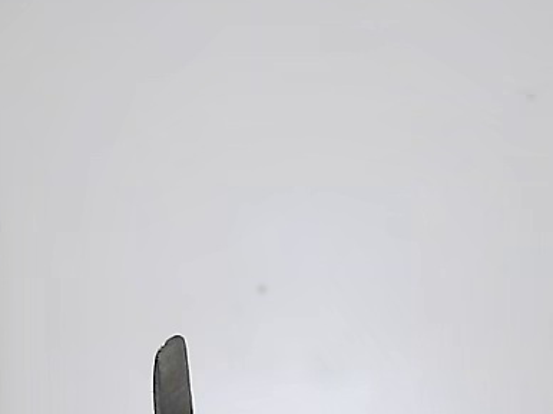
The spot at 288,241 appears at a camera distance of 13 inches.
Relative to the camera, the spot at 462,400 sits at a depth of 12 inches.
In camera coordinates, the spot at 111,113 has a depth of 14 inches.
